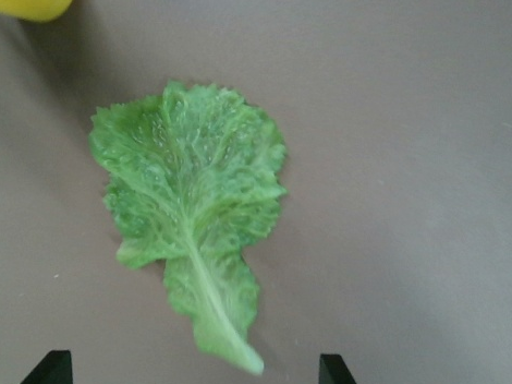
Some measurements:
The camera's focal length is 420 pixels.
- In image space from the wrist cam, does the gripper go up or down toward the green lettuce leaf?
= up
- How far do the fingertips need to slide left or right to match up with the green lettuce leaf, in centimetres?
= 0.8 to the left
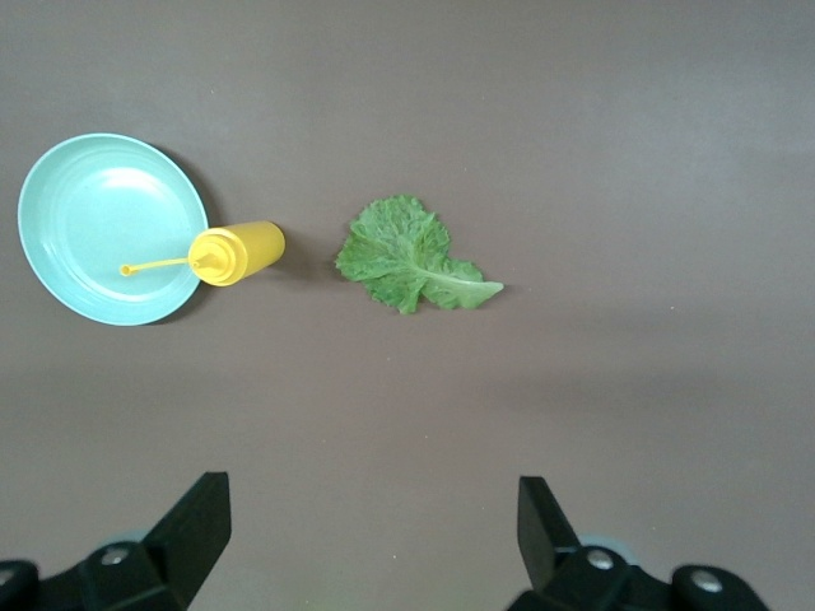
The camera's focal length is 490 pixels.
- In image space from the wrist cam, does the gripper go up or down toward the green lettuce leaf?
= up
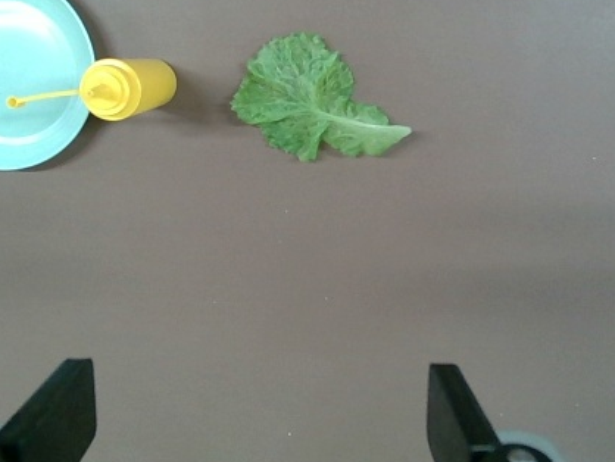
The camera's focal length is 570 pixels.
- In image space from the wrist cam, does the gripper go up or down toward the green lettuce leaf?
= up
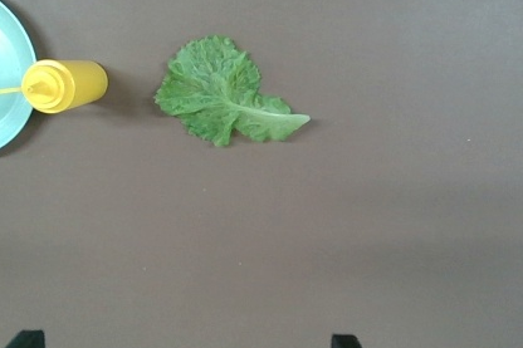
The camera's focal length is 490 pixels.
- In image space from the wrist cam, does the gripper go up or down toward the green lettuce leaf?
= up
